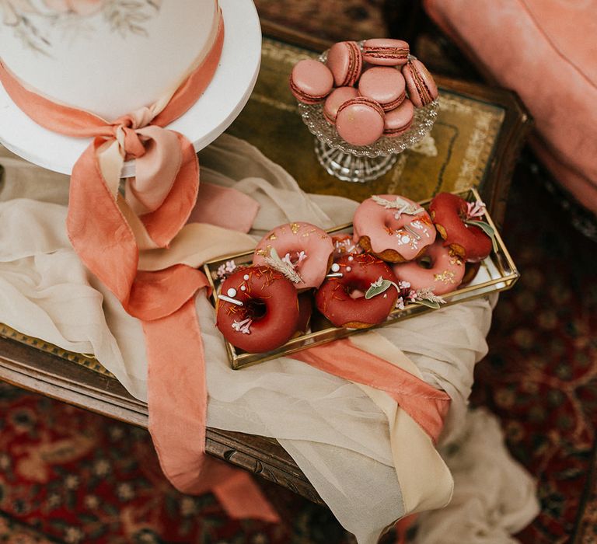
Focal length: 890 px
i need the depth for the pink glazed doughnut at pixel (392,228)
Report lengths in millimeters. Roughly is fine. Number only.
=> 854
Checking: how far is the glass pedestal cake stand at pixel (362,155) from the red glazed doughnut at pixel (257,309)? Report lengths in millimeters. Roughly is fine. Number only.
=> 197
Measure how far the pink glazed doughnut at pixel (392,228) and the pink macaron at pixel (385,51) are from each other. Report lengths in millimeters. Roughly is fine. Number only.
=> 170
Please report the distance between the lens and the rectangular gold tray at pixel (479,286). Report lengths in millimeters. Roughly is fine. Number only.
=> 870
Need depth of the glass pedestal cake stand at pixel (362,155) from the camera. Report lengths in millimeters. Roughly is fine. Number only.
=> 904
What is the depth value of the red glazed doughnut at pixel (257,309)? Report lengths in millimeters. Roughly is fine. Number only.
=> 837
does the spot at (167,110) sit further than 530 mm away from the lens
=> Yes
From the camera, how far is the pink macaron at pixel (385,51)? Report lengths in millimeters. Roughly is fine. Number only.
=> 857
